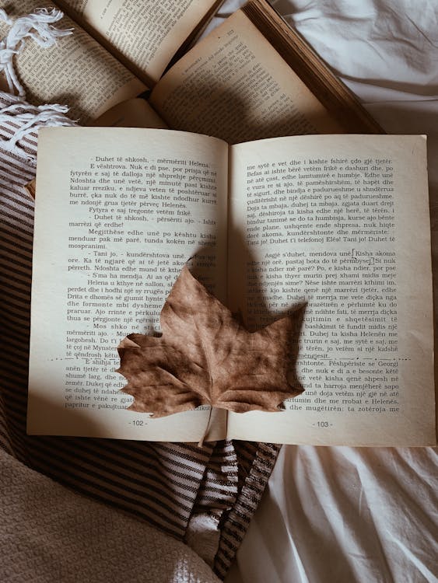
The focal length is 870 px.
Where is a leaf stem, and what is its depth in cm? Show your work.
Location: (206, 429)
Opposite edges: (200, 447), (212, 406)
Size in the image = sqrt((212 - 200)^2 + (447 - 406)^2) = 43 px
True size ≈ 2.8 cm
Depth = focal length * true size / size in the image = 870 * 2.8 / 43 = 56.7 cm
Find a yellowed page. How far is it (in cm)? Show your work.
Location: (117, 267)
Opposite edges: (84, 435), (145, 130)
Size in the image = sqrt((145 - 84)^2 + (435 - 130)^2) = 311 px
True size ≈ 20.4 cm
Depth = focal length * true size / size in the image = 870 * 20.4 / 311 = 57.1 cm
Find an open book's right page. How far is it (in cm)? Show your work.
Location: (342, 282)
Opposite edges: (317, 137), (363, 443)
Size in the image = sqrt((363 - 317)^2 + (443 - 137)^2) = 309 px
True size ≈ 20.1 cm
Depth = focal length * true size / size in the image = 870 * 20.1 / 309 = 56.6 cm
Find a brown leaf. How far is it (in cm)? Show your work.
Location: (208, 358)
Opposite edges: (119, 354), (293, 358)
Size in the image = sqrt((293 - 119)^2 + (358 - 354)^2) = 174 px
True size ≈ 11.2 cm
Depth = focal length * true size / size in the image = 870 * 11.2 / 174 = 56.0 cm
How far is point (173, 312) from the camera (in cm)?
55.4
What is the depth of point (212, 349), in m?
0.553
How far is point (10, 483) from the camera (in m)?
0.522
